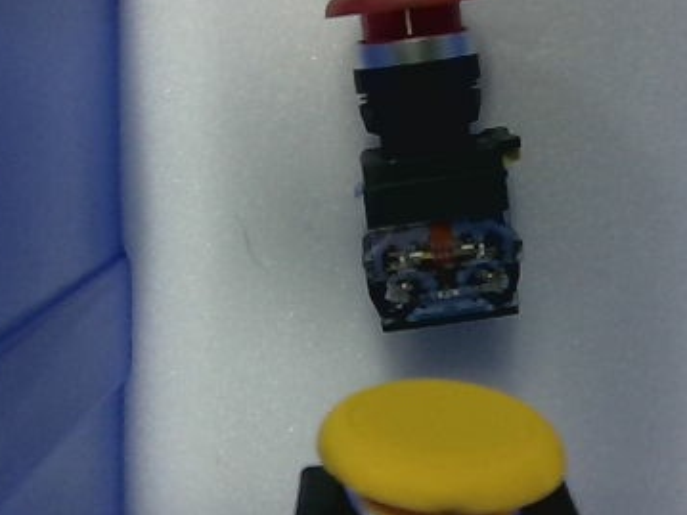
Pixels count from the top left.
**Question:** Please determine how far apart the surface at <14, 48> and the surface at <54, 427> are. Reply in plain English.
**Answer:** Looks like 80 mm.

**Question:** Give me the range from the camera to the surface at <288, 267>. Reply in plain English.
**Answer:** I'd estimate 233 mm.

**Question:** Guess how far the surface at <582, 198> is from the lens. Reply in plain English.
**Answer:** About 226 mm.

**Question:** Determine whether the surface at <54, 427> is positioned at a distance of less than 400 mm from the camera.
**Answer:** yep

